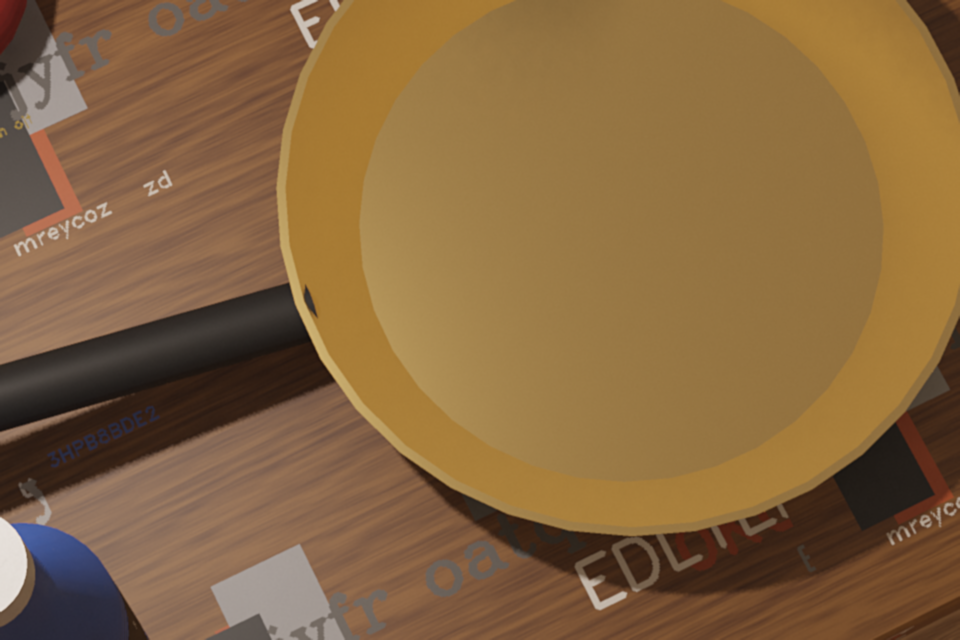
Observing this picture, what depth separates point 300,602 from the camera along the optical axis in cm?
102.3

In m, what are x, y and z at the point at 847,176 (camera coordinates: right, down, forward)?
(0.131, -0.051, 1.060)

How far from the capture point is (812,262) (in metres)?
1.052

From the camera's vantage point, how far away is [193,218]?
1058mm

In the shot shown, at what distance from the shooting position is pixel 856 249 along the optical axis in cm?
105.3

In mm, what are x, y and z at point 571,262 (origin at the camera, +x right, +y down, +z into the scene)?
(32, -20, 1051)

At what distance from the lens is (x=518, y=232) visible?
1054 millimetres

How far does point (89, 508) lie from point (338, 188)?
141 millimetres

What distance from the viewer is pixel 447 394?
1.038 metres

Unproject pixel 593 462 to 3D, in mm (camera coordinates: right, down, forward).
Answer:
(39, 49, 1032)

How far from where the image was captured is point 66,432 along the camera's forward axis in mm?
1037

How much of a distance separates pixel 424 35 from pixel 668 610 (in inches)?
8.75

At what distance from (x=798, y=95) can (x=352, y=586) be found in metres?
0.238

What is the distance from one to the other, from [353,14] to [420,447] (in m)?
0.155

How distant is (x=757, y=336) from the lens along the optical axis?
1045 millimetres

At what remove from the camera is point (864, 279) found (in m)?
1.050

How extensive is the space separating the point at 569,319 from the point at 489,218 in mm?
46

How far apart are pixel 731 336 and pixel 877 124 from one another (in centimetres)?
9.3
